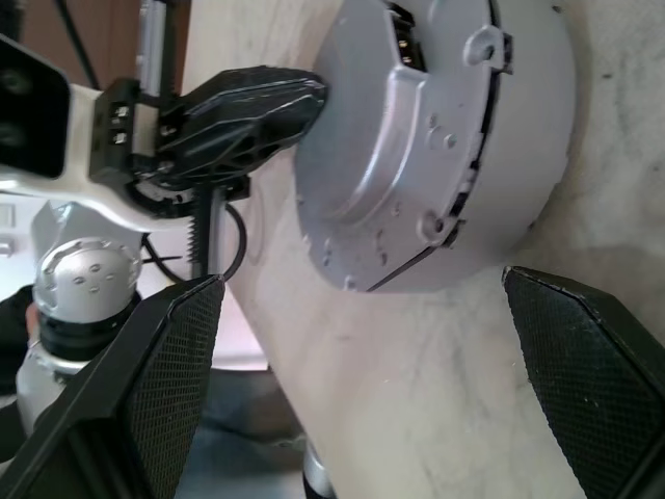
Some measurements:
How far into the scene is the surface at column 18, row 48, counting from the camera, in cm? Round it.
about 14cm
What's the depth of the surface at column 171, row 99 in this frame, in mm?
about 159mm
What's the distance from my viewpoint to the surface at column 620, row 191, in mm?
about 84mm
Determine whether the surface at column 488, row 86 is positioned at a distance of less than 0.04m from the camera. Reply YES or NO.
NO
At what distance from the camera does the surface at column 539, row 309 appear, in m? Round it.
about 0.08m
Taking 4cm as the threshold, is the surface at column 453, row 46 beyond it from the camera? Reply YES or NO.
YES
